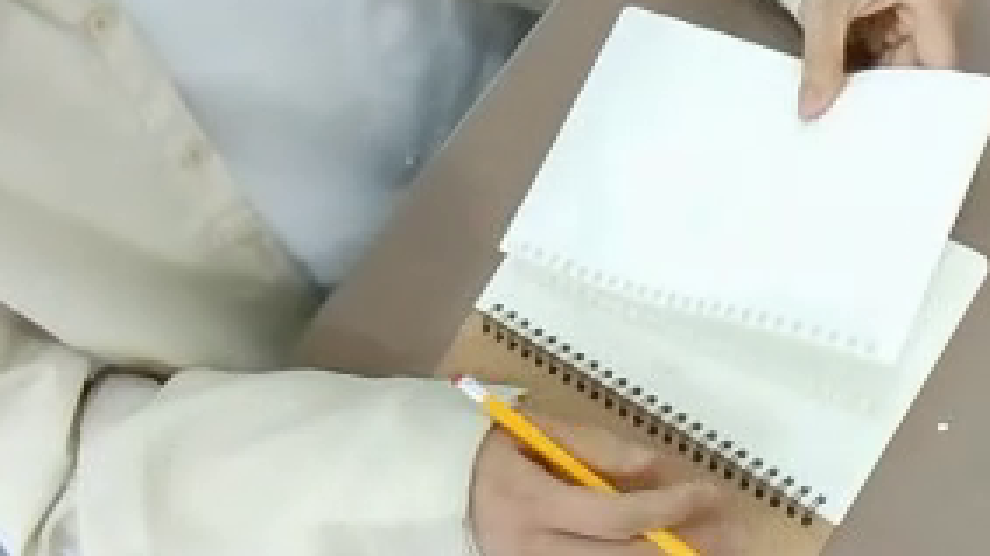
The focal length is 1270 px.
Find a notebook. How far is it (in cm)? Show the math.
Position in the image: (690, 201)
Edge pixels: (715, 322), (781, 57)
Apparent size = √((781 − 715)² + (322 − 57)²) = 273 px
Physical size ≈ 12.5 cm
Depth = focal length × physical size ÷ apparent size = 1270 × 12.5 ÷ 273 = 58.2 cm
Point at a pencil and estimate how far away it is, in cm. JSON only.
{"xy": [512, 421], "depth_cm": 54.5}
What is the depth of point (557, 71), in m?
0.65
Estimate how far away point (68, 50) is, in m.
0.49
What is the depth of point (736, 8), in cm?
64.0
